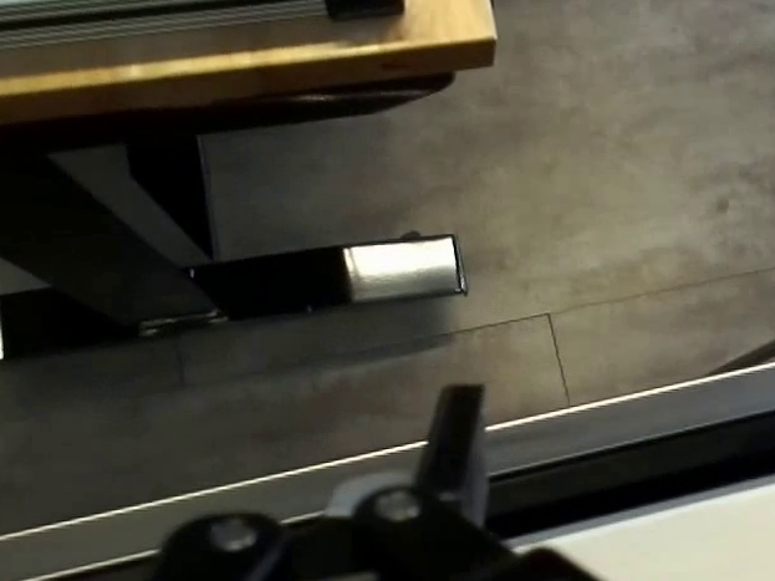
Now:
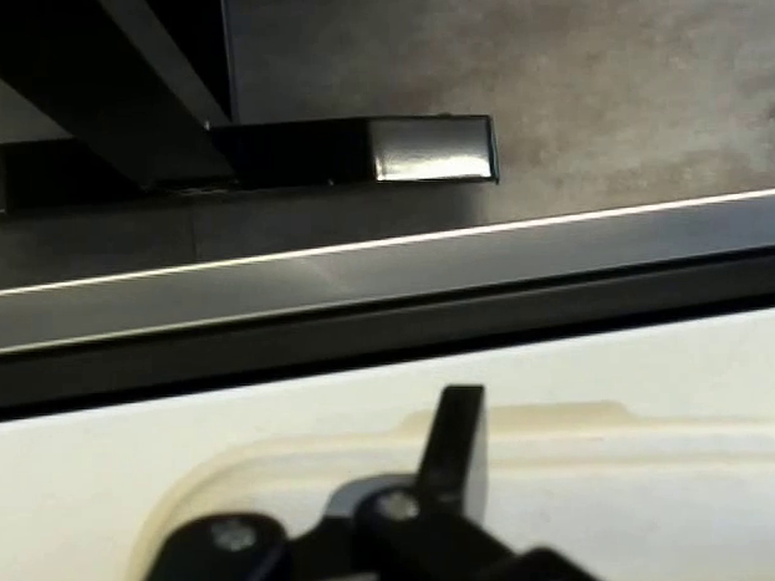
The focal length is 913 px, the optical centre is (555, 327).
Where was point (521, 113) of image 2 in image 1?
[485, 224]
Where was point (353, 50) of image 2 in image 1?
[324, 177]
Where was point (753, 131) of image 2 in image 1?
[704, 225]
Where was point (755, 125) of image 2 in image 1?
[706, 219]
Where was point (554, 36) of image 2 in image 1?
[511, 150]
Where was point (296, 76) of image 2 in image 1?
[271, 205]
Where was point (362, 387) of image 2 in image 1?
out of view
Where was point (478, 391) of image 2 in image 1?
on the gripper
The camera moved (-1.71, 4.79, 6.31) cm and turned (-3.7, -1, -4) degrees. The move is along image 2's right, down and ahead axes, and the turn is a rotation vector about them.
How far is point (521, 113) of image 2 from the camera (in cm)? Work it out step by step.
Match in image 1: (485, 224)
Lens distortion: small
Corrected for the turn = (485, 224) rotated by (3.7, 1, 4) degrees = (510, 160)
Disparity in y = 160 − 113 = 47 px
Pixels from centre = 160 − 327 = -167 px
Depth = (focal length × move down − pixels from centre × move ahead) / disparity = (913 × 4.79 − (-167) × 6.31) / 47 = (4373.27 − (-1053.77)) / 47 = 5427.04 / 47 = 115.5 cm
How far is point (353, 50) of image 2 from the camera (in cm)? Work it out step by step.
Match in image 1: (324, 177)
Lens distortion: small
Corrected for the turn = (324, 177) rotated by (3.7, 1, 4) degrees = (351, 101)
Disparity in y = 101 − 50 = 51 px
Pixels from centre = 101 − 327 = -226 px
Depth = (focal length × move down − pixels from centre × move ahead) / disparity = (913 × 4.79 − (-226) × 6.31) / 51 = (4373.27 − (-1426.06)) / 51 = 5799.33 / 51 = 113.7 cm
